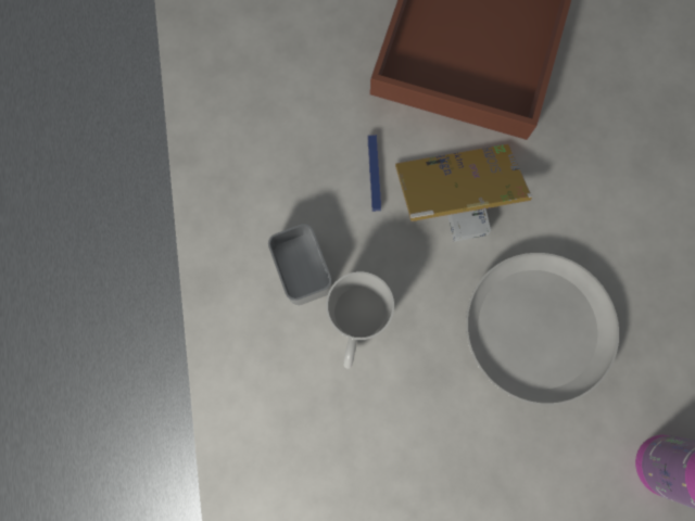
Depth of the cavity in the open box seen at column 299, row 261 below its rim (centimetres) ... 3.9
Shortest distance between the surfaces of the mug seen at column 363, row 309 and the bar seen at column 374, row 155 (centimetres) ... 9.2
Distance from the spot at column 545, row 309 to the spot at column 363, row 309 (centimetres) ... 21.0
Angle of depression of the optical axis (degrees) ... 78
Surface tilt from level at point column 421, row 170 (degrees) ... 23
